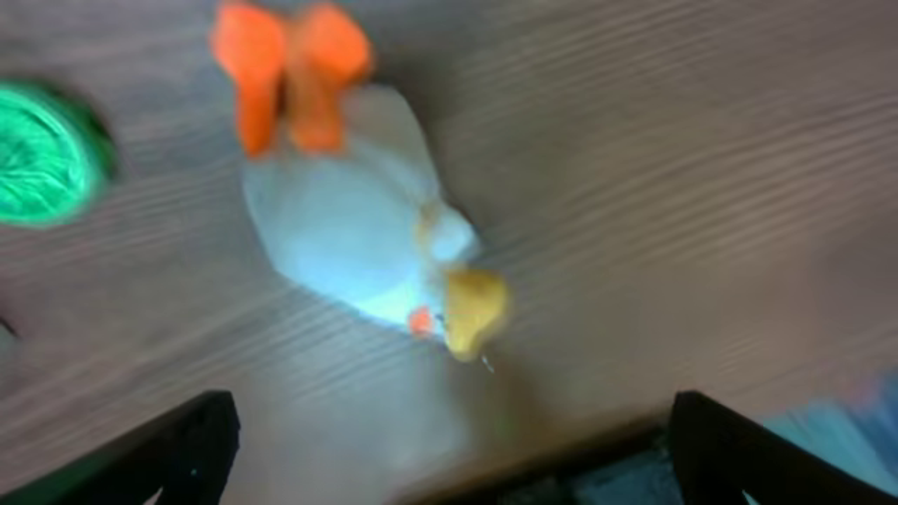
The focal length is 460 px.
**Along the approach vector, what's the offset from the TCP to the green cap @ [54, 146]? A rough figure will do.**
Looks like 9 centimeters.

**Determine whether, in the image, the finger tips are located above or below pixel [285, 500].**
The finger tips appear above pixel [285, 500] in the image.

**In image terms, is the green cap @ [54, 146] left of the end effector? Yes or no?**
yes

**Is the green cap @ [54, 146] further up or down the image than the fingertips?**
The green cap @ [54, 146] is further up in the image.

